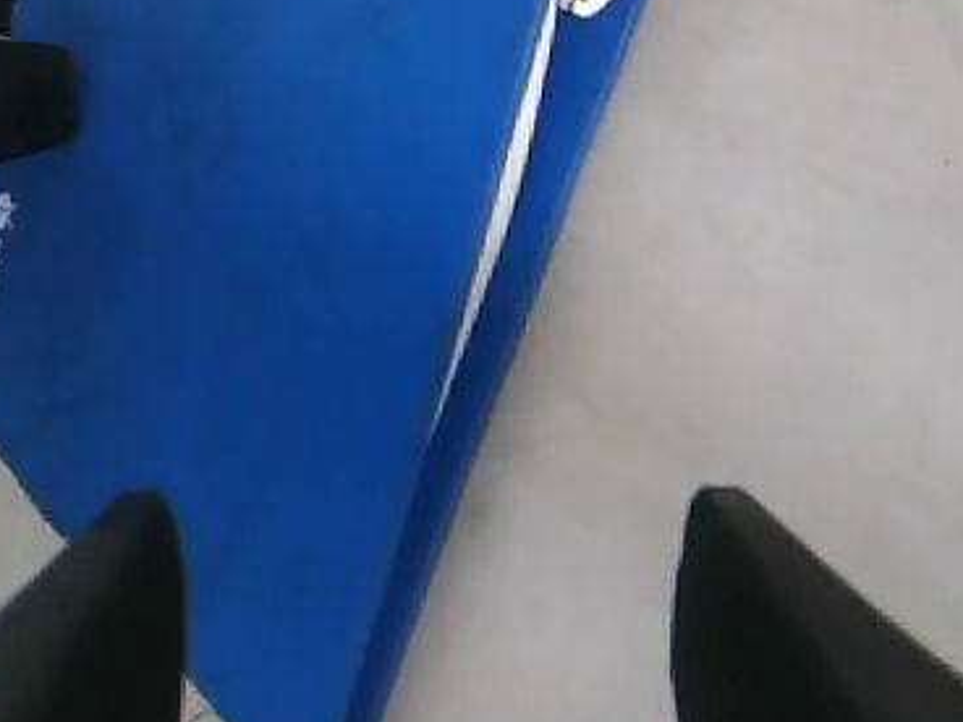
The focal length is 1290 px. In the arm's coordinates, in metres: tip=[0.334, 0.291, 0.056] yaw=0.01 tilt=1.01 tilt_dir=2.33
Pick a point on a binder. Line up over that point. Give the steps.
Binder: at (247, 304)
Spot straight below the gripper: (779, 609)
Offset right in the picture ~ -0.087 m
Offset up in the picture ~ 0.051 m
Picture right, in the arm's axes = (cos(yaw), sin(yaw)) = (cos(0.01), sin(0.01)) = (1.000, 0.010)
Picture up, in the arm's axes = (-sin(yaw), cos(yaw)) = (-0.010, 1.000)
Move = offset right * picture right + offset up * picture up = -0.087 * (1.000, 0.010) + 0.051 * (-0.010, 1.000) = (-0.088, 0.050) m
New position = tip + move = (0.334, 0.291) + (-0.088, 0.050) = (0.246, 0.341) m
Length of the move = sqrt((-0.088)**2 + 0.050**2) = 0.101 m
Lined up already (within 0.02 m)? 0.101 >= 0.02, so no
